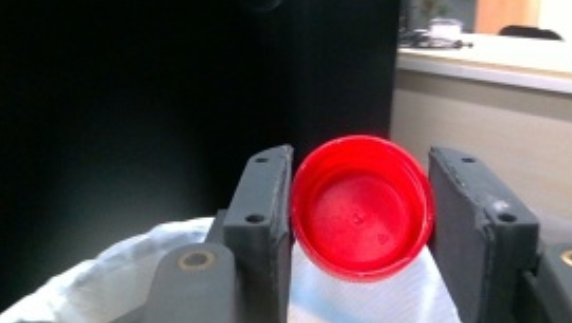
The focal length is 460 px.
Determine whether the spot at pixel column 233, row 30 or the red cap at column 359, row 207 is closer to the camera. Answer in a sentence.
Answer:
The red cap at column 359, row 207 is closer.
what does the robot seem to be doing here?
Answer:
It seems to be holding a red cap over a white-lined bin, perhaps to drop it in.
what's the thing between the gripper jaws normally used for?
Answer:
It looks like a screw cap, normally used to close a bottle or jar.
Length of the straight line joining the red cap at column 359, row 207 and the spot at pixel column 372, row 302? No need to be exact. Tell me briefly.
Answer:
About 7 inches.
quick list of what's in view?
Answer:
gripper jaws, red cap, white liner, black panel, counter
